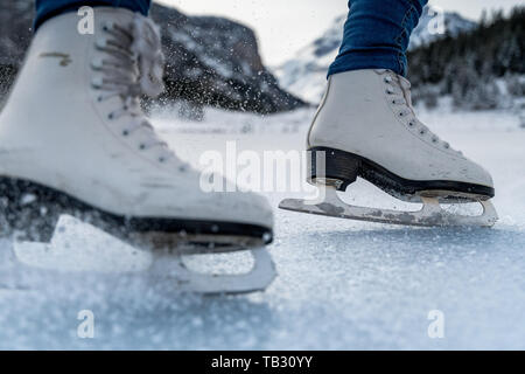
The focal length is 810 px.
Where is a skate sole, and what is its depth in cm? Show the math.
Location: (387, 180)
Edge pixels: (310, 164), (492, 196)
Size in the image = √((492 − 310)² + (196 − 164)²) = 185 px
Actual size ≈ 25.6 cm
Distance = focal length × actual size ÷ size in the image = 810 × 25.6 ÷ 185 = 112.1 cm
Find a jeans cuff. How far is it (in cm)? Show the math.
Location: (365, 62)
Edge pixels: (330, 66), (399, 62)
Size in the image = √((399 − 330)² + (66 − 62)²) = 69 px
Actual size ≈ 9.6 cm
Distance = focal length × actual size ÷ size in the image = 810 × 9.6 ÷ 69 = 112.7 cm
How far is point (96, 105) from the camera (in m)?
0.821
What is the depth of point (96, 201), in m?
0.788
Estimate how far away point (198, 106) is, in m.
1.365
